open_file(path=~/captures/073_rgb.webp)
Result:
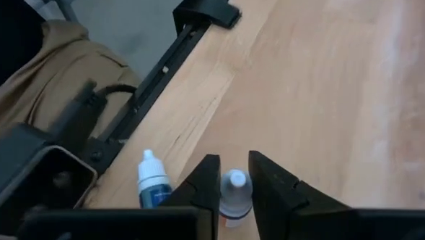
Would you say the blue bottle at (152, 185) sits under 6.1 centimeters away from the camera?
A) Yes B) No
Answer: B
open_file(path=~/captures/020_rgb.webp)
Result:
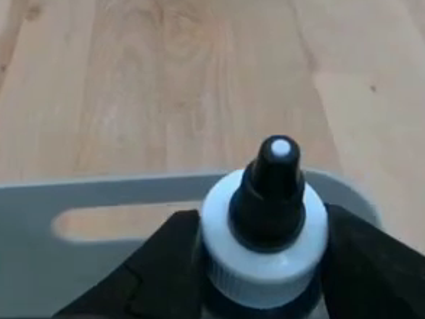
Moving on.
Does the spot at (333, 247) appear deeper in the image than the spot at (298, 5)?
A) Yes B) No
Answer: B
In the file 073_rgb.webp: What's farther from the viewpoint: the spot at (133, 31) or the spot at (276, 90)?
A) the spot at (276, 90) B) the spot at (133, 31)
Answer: B
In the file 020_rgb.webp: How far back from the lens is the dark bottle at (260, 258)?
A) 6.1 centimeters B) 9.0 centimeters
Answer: B
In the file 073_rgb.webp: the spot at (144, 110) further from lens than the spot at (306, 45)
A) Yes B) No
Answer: B
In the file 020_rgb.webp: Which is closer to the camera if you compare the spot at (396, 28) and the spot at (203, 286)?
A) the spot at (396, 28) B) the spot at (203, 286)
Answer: B
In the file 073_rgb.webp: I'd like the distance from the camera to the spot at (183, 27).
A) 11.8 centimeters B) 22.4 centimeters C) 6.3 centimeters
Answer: B
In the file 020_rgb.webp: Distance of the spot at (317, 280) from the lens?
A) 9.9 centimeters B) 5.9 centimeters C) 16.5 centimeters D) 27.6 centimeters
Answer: A
